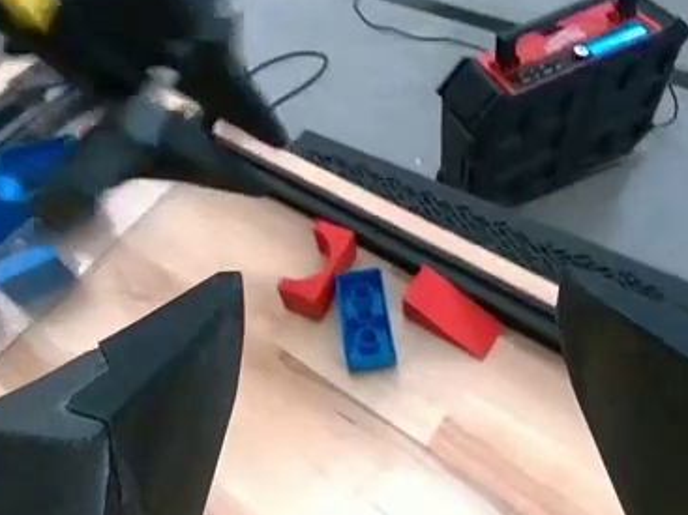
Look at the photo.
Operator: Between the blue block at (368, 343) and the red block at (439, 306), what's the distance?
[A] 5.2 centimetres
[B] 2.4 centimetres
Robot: [A]
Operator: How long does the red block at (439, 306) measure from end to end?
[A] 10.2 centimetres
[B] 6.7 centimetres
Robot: [B]
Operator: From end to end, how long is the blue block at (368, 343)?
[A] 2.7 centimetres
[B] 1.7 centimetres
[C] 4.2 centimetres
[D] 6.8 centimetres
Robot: [D]
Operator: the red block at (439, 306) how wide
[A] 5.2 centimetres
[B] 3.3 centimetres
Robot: [B]
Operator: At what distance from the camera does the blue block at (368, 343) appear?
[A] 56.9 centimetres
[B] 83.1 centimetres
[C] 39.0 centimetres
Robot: [C]
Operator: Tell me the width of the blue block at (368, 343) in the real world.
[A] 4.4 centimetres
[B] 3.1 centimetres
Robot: [B]
